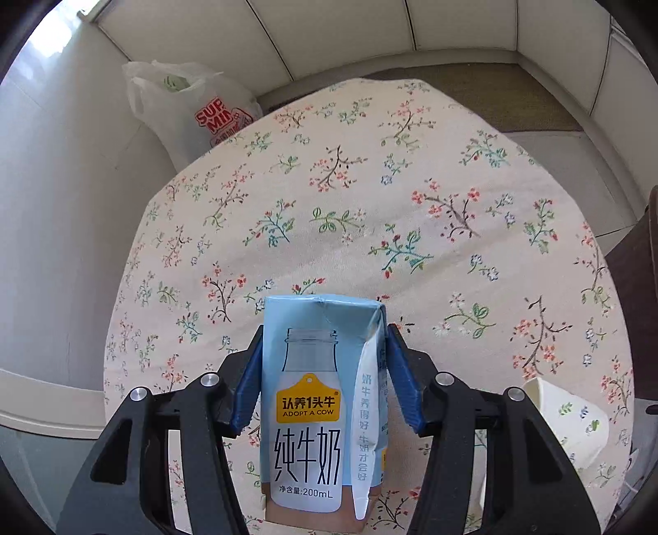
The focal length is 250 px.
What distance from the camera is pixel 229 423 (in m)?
0.064

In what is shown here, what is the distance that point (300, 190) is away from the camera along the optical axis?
22.4 cm

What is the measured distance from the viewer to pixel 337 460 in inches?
3.44

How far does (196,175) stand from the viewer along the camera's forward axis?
304 mm

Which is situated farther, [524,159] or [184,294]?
[184,294]

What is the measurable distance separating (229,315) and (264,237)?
0.245ft

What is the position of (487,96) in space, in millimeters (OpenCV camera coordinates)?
(461, -503, 502)

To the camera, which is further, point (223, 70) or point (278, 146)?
point (223, 70)

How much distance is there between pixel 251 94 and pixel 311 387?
0.851 metres

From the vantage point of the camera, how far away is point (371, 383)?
0.319 feet

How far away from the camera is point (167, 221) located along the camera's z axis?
0.966 ft

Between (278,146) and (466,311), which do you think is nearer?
(466,311)

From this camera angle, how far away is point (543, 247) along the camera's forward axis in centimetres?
13.8

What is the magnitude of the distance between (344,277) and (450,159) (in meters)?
0.137

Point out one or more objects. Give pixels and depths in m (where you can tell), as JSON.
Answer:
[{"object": "white plastic shopping bag", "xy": [193, 115], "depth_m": 0.503}, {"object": "floral tablecloth", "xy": [411, 205], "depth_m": 0.184}, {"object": "white paper cup", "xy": [563, 424]}]

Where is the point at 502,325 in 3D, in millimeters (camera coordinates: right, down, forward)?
(113, 37, 135)

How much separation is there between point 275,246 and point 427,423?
0.585ft

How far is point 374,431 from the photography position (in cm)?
9.4
